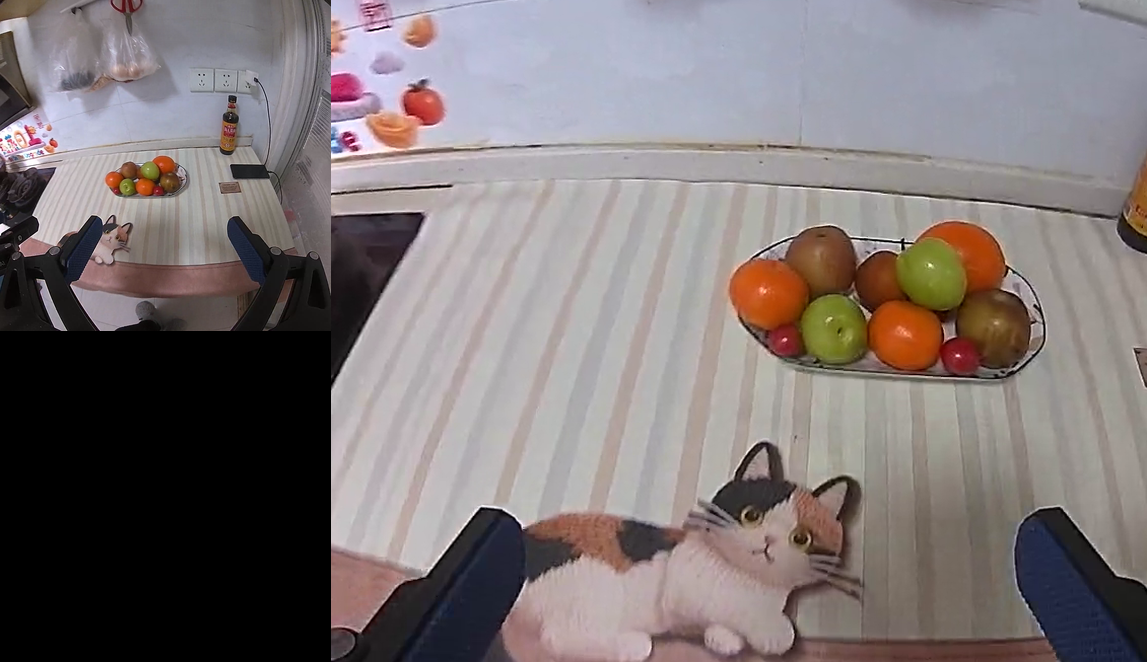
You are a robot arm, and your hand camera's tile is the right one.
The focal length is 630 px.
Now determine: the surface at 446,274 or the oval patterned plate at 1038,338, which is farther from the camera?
The surface at 446,274.
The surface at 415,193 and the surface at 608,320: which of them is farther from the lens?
The surface at 415,193.
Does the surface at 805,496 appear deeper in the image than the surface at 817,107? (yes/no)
No.
